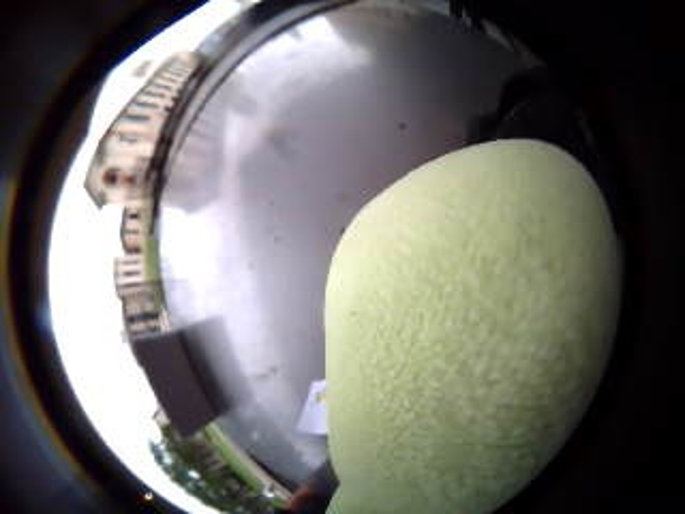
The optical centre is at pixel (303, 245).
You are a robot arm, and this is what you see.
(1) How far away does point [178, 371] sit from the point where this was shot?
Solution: The camera is 314 mm from point [178, 371].
